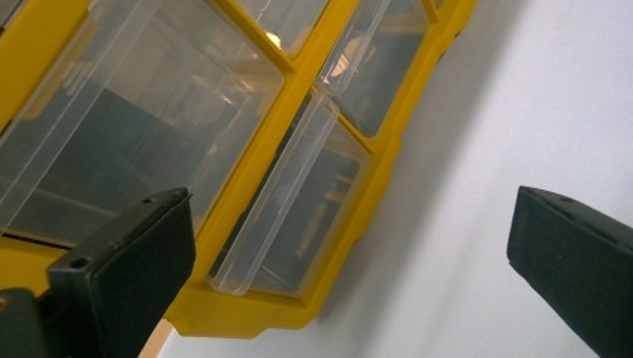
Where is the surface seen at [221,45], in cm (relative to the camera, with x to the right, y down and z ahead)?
(-4.2, -6.0, 14.4)

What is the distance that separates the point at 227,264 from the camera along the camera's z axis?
0.161 m

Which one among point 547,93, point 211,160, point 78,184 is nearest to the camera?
point 78,184

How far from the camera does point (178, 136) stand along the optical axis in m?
0.141

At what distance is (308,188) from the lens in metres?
0.199

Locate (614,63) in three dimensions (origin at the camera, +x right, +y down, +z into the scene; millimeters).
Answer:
(182, -71, 198)

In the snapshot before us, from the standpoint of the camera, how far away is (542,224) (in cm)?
7.1

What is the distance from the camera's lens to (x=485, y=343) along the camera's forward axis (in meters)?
0.178

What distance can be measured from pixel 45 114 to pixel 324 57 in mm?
128

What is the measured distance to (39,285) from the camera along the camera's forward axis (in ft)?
0.350

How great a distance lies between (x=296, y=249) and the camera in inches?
8.10

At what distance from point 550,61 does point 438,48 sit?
0.076 meters

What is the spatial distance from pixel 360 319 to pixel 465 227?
0.093m

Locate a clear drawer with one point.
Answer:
[291, 202]

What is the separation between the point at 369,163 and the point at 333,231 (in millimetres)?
57

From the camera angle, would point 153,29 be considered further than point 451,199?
No

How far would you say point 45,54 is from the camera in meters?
0.098

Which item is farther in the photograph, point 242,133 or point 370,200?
point 370,200
